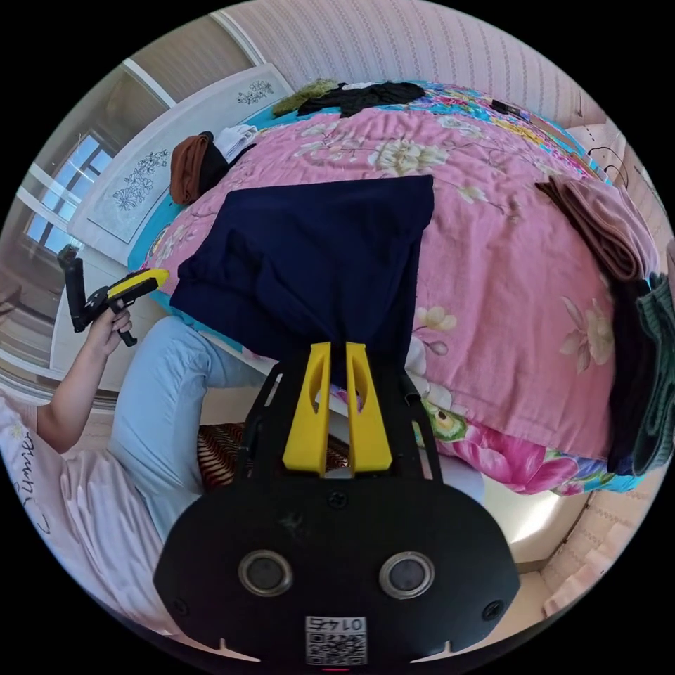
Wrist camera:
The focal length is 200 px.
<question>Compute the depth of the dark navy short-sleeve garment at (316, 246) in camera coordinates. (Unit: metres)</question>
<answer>0.217m.</answer>
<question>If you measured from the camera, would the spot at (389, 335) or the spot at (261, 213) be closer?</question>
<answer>The spot at (389, 335).</answer>
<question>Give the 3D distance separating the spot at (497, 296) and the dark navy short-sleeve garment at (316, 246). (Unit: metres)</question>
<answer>0.210m.</answer>
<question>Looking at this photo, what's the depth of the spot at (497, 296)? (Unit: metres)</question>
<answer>0.159m.</answer>
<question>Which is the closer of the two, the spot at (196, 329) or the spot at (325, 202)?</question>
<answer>The spot at (325, 202).</answer>
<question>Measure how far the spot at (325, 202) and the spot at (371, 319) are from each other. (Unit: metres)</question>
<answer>0.191m.</answer>
